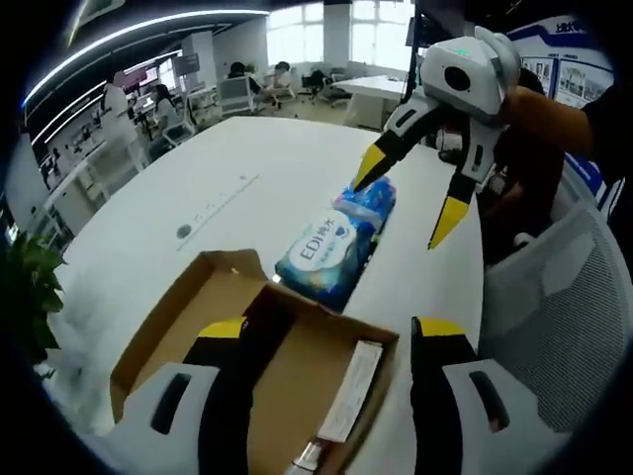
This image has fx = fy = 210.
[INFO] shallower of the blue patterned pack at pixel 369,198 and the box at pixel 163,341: box
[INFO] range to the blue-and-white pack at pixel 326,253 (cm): 27.4
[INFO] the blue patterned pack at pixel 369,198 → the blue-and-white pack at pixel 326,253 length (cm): 14.2
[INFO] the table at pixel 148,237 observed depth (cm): 36.8
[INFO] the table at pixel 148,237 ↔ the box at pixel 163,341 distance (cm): 28.1
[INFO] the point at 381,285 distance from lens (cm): 31.2
